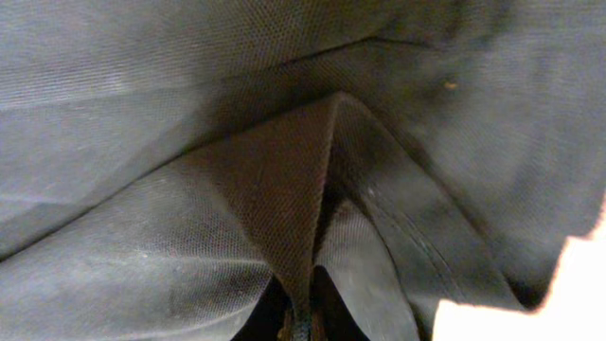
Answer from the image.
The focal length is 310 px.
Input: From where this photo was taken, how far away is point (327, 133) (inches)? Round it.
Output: Approx. 3 inches
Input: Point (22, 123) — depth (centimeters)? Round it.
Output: Approx. 9 centimeters
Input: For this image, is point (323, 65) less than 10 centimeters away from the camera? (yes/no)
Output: Yes
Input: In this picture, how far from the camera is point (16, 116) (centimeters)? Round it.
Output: Approx. 9 centimeters
